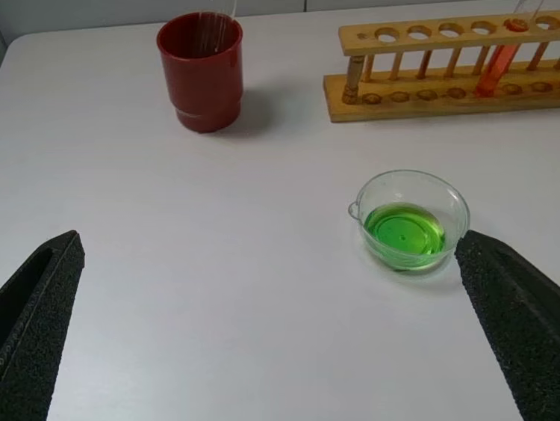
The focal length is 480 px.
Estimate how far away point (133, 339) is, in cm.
38.3
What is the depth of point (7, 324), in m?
0.090
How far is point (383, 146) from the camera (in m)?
0.483
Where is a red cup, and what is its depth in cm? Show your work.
Position in the image: (202, 72)
Opposite edges: (164, 72), (241, 72)
Size in pixels = 241 - 164 = 77 px
True size ≈ 7.3 cm
Distance from the camera = focal length * true size / size in pixels = 480 * 7.3 / 77 = 45.5 cm
